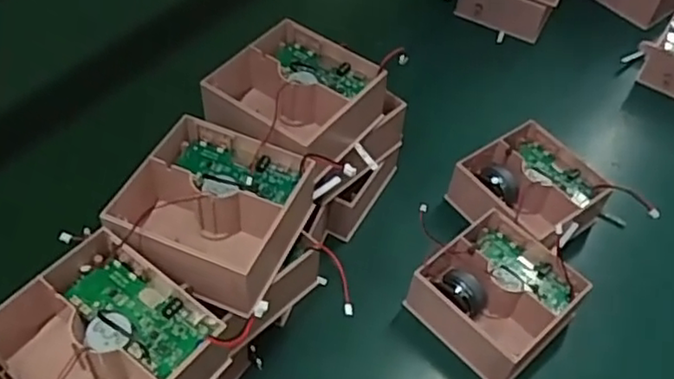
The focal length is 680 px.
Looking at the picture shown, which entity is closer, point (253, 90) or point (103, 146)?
point (253, 90)

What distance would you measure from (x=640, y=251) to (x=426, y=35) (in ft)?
1.13

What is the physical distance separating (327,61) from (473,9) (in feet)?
1.05

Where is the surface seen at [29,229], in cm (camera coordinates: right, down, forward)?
(-30.6, 4.0, 67.5)

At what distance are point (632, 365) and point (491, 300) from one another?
360 mm

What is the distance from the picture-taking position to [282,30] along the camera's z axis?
21.25 inches

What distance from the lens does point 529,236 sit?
55.1 cm

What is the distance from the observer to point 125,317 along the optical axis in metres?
0.38

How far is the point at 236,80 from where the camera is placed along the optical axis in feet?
1.79

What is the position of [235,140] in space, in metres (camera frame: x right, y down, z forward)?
(-0.070, -0.034, 0.466)

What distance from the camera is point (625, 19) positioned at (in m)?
0.82

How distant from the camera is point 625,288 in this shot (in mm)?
783

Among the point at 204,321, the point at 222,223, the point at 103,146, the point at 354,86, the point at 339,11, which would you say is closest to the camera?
the point at 204,321

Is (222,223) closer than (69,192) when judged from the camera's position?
Yes

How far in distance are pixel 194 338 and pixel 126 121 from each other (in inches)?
14.39

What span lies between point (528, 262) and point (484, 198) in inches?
2.52

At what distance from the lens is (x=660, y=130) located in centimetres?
73.3

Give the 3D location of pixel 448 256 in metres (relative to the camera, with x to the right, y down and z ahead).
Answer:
(0.087, 0.052, 0.531)

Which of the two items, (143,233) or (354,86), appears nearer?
(143,233)

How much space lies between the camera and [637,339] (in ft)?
2.61

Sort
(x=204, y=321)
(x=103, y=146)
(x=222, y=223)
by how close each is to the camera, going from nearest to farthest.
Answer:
(x=204, y=321)
(x=222, y=223)
(x=103, y=146)

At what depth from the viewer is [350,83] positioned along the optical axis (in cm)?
52.3

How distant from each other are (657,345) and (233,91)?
578 mm
